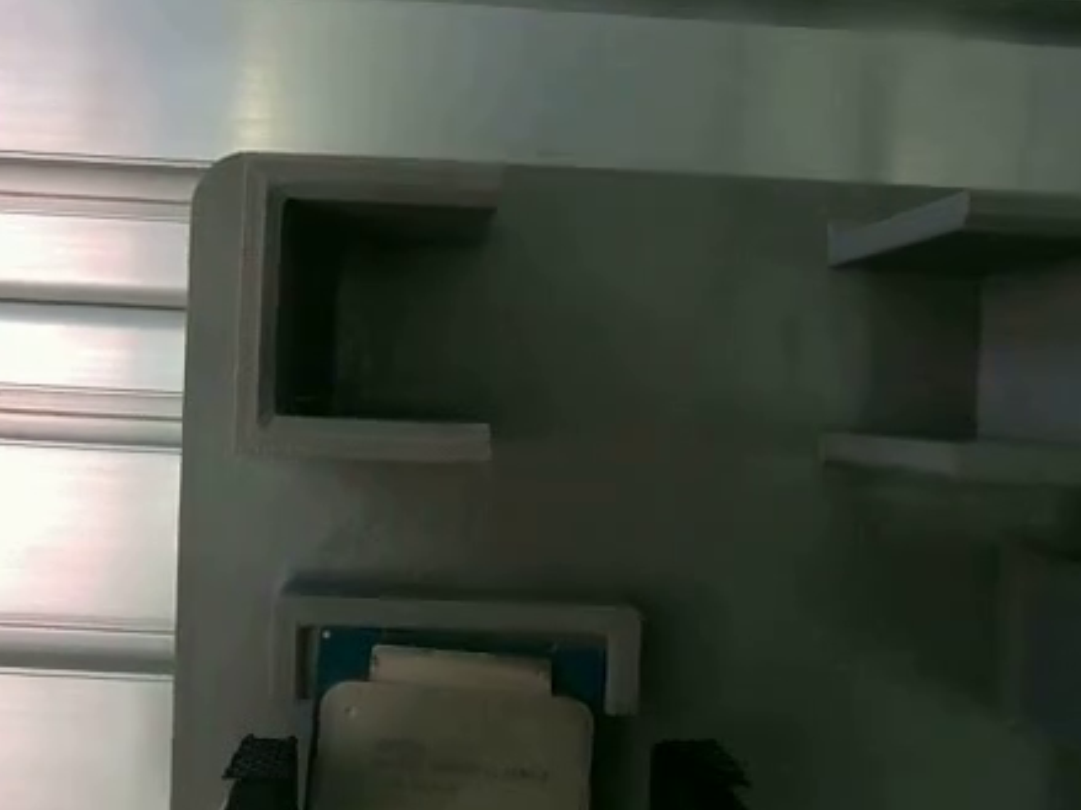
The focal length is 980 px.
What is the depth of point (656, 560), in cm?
16.6
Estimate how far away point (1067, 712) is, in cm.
15.4
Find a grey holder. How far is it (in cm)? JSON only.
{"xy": [1028, 323], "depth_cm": 15.3}
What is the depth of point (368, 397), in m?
0.164
